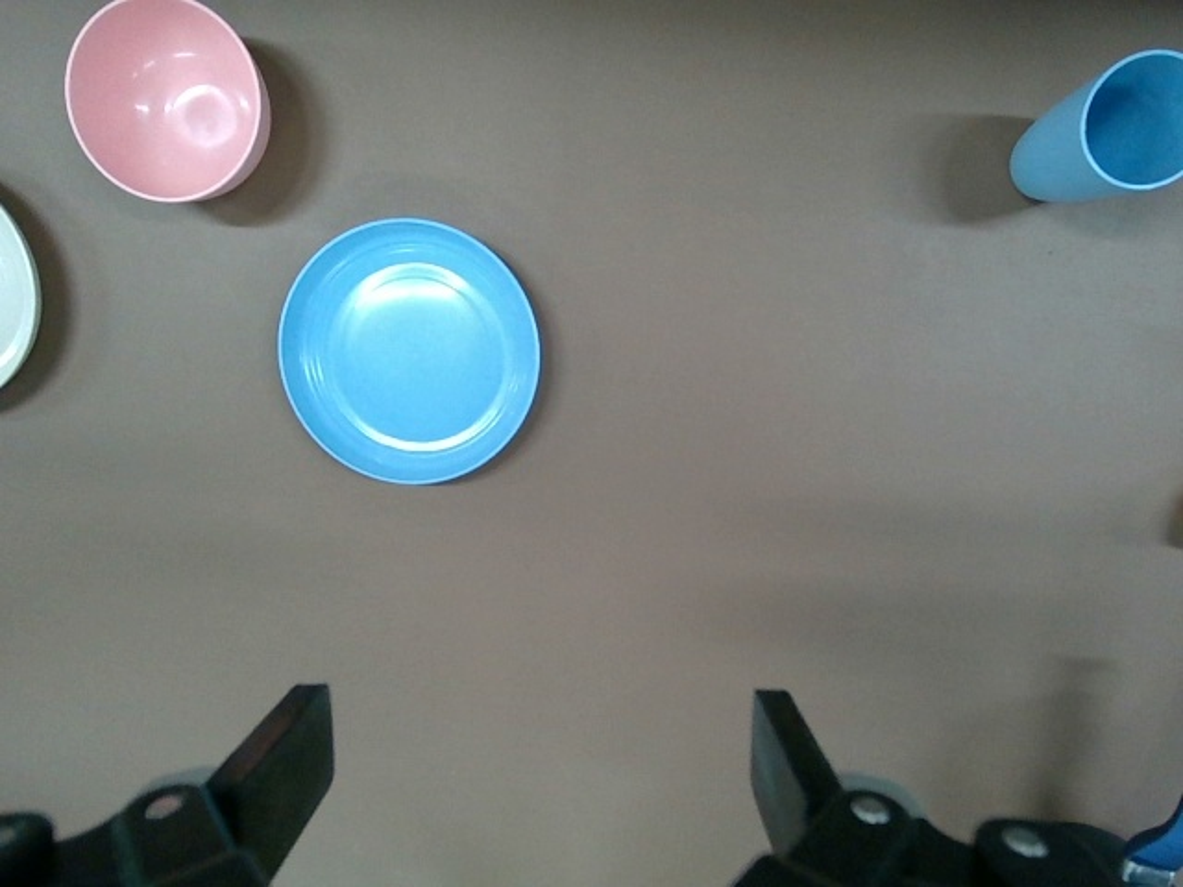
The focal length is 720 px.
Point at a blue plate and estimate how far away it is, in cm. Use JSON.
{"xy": [409, 331], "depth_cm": 54.6}
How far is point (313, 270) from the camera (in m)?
0.53
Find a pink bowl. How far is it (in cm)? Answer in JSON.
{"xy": [167, 93], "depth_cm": 52.0}
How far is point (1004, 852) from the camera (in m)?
0.09
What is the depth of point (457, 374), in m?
0.55
